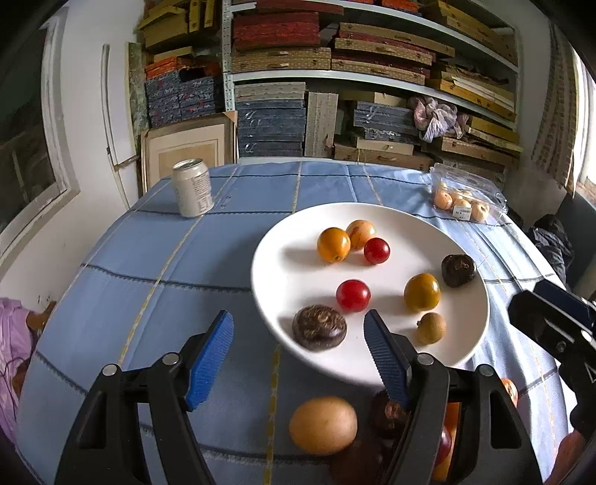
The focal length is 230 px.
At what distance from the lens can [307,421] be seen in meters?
0.116

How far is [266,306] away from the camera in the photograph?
0.179 meters

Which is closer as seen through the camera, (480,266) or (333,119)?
(480,266)

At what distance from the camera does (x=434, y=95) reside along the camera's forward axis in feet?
2.913

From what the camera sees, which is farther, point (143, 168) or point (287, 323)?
point (143, 168)

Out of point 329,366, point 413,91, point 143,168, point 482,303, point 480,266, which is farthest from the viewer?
point 143,168

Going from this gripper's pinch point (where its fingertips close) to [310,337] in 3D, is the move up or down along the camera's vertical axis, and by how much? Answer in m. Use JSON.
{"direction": "down", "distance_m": 0.026}

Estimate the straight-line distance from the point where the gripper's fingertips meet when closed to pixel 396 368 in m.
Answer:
0.069

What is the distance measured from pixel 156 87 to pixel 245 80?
0.623m

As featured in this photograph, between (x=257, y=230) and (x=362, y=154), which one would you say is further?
(x=362, y=154)

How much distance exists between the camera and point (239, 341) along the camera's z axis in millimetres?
190

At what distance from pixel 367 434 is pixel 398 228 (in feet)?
0.845

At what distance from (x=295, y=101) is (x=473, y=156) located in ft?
3.518

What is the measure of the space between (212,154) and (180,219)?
94.0 centimetres

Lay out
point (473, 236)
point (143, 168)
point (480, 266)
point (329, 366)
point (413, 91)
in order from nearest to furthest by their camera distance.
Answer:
point (329, 366) < point (480, 266) < point (473, 236) < point (413, 91) < point (143, 168)

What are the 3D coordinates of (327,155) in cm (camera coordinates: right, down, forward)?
(16.1, -57.0, 124.2)

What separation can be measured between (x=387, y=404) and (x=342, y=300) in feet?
0.322

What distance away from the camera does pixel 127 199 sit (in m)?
1.114

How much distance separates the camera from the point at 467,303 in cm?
19.3

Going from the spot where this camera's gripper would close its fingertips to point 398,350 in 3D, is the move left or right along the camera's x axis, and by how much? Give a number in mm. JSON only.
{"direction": "right", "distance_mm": 38}

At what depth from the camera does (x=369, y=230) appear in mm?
267

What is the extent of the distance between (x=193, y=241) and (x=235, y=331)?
167 millimetres

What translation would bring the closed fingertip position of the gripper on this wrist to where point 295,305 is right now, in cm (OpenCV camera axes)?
(-0.4, 1.3, 8.0)

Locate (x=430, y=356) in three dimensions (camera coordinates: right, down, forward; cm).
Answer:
(4.9, 3.8, 7.0)

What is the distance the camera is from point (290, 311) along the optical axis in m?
0.201

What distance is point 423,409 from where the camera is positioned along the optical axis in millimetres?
47

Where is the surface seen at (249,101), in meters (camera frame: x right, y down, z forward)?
(-0.275, -0.838, 1.038)
